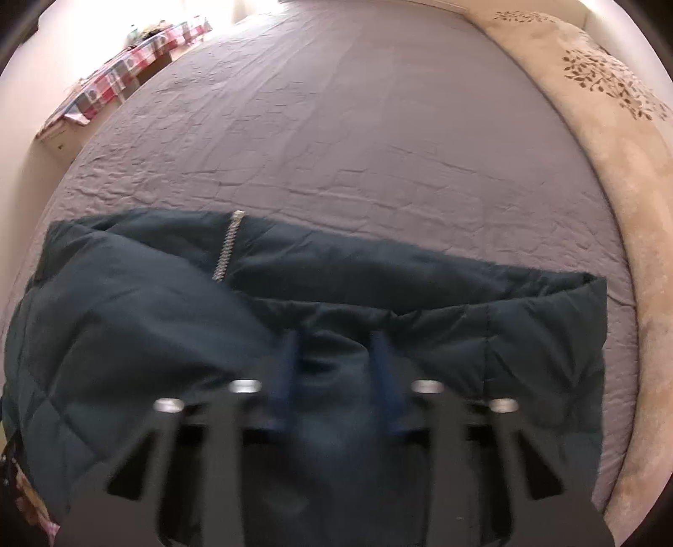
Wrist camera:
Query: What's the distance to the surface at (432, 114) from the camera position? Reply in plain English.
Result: The range from the camera to the surface at (432, 114) is 271 mm.
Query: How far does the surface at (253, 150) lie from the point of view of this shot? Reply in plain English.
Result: Relative to the camera, the surface at (253, 150) sits at a depth of 244 mm.
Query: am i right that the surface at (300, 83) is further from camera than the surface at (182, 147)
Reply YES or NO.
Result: YES
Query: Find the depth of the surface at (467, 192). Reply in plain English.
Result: The distance between the camera and the surface at (467, 192) comes out to 221 mm.
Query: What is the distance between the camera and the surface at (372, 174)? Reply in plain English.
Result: Seen from the camera, the surface at (372, 174) lies at a depth of 227 mm.
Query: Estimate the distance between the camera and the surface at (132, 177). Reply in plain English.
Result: From where the picture was taken, the surface at (132, 177) is about 242 mm away.
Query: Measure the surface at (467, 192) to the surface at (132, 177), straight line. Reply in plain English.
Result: From the surface at (467, 192) to the surface at (132, 177) it is 397 mm.
